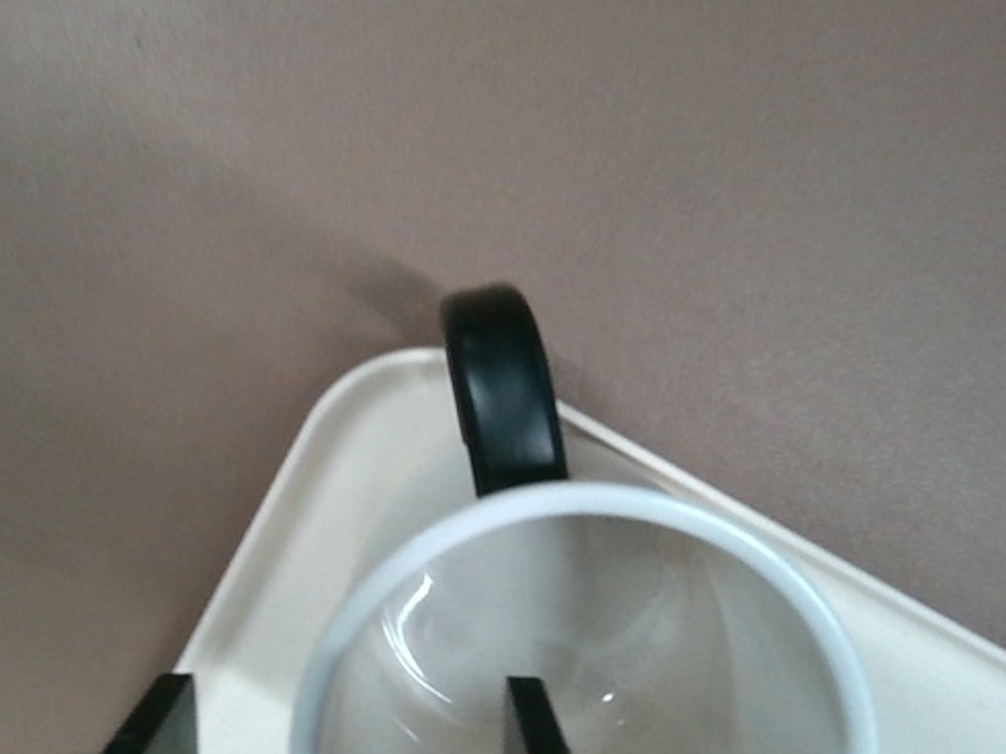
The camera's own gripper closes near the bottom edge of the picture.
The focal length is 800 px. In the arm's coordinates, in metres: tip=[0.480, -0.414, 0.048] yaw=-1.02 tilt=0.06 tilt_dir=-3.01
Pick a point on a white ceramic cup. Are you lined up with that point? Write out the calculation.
White ceramic cup: at (699, 666)
Spot straight below the gripper: (348, 739)
Gap right in the picture ≈ 0.081 m
Gap up in the picture ≈ 0.004 m
Picture right, in the arm's axes = (cos(yaw), sin(yaw)) = (cos(-1.02), sin(-1.02)) = (0.523, -0.852)
Picture up, in the arm's axes = (-sin(yaw), cos(yaw)) = (0.852, 0.523)
Move = gap right × picture right + gap up × picture up = 0.081 × (0.523, -0.852) + 0.004 × (0.852, 0.523) = (0.046, -0.067) m
Target = tip + move = (0.480, -0.414) + (0.046, -0.067) = (0.526, -0.481) m
Length of the move = √(0.046² + (-0.067)²) = 0.081 m
Lined up (within 0.02 m)? 0.081 ≥ 0.02, so no
